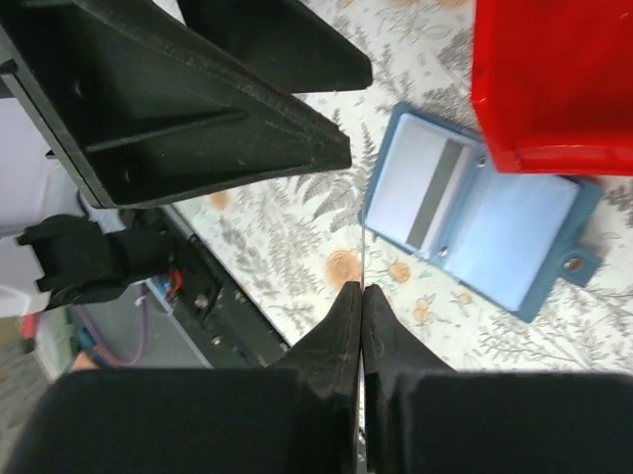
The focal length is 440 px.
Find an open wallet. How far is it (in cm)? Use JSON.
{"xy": [501, 229], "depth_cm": 29.9}
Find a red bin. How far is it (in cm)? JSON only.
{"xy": [594, 161], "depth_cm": 24.0}
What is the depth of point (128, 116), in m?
0.138
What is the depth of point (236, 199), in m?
0.458
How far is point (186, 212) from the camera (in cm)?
51.0
